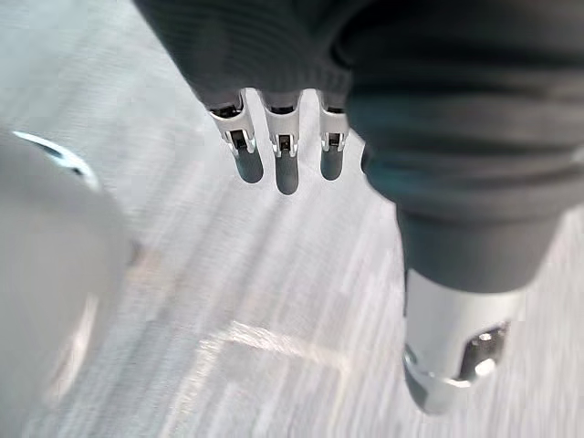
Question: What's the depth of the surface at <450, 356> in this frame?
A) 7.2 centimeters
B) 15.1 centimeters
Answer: A)

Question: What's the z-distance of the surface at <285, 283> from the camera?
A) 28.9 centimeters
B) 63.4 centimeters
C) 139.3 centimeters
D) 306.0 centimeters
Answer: B)

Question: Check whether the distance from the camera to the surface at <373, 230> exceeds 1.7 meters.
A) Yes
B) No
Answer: B)

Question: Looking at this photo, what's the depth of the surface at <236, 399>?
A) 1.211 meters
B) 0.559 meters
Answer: B)

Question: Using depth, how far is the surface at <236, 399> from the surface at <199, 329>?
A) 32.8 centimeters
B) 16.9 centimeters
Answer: B)

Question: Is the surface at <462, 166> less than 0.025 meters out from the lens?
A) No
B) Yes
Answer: A)

